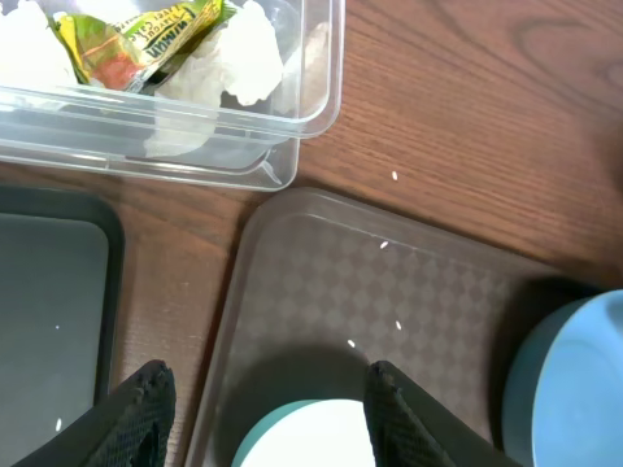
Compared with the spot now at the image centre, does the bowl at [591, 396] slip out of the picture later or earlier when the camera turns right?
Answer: Later
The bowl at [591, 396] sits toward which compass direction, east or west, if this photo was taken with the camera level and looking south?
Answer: West
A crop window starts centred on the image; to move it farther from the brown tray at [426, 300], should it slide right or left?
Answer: Left
